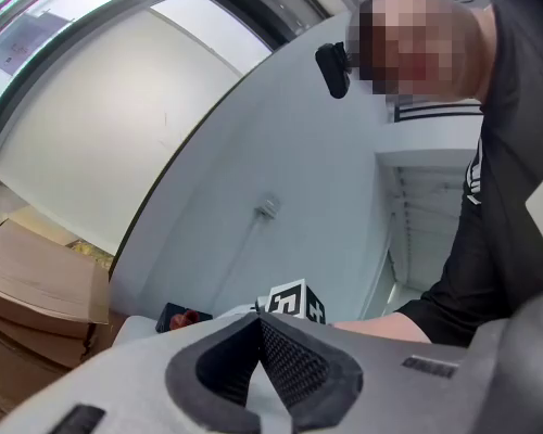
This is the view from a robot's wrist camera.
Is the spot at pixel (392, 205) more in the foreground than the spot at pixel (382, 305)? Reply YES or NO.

YES

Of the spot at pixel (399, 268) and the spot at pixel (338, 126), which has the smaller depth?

The spot at pixel (338, 126)

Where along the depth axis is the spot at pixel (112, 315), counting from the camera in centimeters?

28.6 centimeters

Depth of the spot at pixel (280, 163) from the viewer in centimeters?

67.9 centimeters

